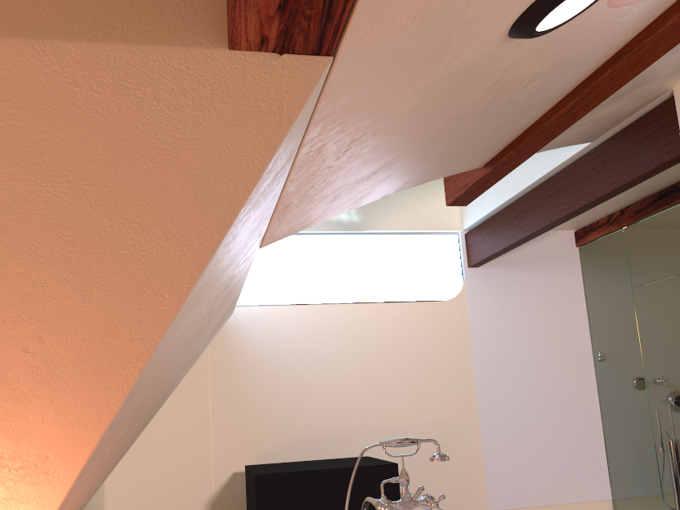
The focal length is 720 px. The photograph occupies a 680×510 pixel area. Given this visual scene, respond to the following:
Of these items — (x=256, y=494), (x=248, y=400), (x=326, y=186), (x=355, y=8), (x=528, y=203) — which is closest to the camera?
(x=355, y=8)

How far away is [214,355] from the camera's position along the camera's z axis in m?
5.40

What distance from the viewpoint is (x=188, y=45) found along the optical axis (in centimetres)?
87

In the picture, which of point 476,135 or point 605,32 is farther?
point 476,135

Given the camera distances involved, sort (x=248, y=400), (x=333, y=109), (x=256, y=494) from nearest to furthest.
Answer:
(x=333, y=109)
(x=256, y=494)
(x=248, y=400)

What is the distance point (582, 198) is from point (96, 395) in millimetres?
3465

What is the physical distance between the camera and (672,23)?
6.09 ft

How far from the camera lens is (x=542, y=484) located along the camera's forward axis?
223 inches

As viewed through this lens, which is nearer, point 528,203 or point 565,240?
point 528,203

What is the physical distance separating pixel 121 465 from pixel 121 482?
0.12 metres

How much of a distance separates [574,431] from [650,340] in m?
1.07

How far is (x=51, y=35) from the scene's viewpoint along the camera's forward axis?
836 mm

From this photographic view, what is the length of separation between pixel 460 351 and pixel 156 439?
2.43 metres

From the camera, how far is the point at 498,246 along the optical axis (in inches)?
211

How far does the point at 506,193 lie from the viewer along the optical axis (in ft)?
17.1

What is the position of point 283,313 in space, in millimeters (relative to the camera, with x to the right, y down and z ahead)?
(-437, 451, 5574)

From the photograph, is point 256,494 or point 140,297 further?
point 256,494

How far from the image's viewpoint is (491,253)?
5.49 metres

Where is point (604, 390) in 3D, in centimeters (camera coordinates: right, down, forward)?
(216, 111, 583)

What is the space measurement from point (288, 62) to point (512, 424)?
5282 mm

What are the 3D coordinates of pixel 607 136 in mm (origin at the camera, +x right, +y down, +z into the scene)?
(1490, -656, 4036)

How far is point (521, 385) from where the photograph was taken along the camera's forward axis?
19.1 feet

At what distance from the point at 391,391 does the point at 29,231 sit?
477cm
